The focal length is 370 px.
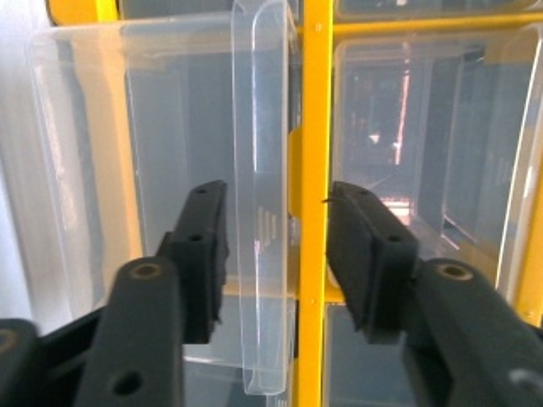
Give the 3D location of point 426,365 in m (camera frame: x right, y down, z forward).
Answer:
(0.029, 0.031, 0.071)

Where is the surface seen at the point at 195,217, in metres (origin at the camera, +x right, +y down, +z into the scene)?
(-0.018, 0.003, 0.087)

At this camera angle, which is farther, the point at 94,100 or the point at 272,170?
the point at 94,100

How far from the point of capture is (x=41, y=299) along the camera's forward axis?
15.2 cm

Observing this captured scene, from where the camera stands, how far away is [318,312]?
7.16 inches

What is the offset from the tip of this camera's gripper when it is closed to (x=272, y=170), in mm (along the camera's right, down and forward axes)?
(-2, -16, -6)

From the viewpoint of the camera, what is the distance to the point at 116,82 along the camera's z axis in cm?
16.3

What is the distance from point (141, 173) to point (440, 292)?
0.488 feet

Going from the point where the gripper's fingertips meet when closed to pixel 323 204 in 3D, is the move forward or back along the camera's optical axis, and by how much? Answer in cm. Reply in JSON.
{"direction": "forward", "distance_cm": 5.4}

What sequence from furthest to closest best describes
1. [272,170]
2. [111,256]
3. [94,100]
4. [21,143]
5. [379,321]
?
1. [111,256]
2. [94,100]
3. [21,143]
4. [272,170]
5. [379,321]

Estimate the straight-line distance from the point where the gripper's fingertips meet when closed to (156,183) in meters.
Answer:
0.091

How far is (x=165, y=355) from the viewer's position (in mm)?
49

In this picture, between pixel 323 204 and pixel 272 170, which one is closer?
pixel 272 170

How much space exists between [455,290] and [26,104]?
0.162m

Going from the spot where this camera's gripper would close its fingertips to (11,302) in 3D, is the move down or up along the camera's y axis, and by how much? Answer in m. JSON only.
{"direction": "down", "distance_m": 0.032}

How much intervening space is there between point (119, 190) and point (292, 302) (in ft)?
0.329

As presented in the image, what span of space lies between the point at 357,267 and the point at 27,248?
0.435ft

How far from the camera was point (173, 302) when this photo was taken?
6.0cm

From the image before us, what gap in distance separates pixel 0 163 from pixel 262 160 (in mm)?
102

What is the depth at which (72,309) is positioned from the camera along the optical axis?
6.75 inches

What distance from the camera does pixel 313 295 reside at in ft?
0.589

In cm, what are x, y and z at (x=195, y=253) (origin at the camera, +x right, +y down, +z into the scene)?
(-1.6, 1.0, 7.5)

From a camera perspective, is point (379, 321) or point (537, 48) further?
point (537, 48)

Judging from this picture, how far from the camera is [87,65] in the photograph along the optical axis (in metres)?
0.156

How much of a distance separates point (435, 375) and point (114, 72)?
0.164 metres

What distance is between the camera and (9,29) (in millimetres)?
133

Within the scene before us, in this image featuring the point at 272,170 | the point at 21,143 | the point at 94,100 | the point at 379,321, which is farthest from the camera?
the point at 94,100
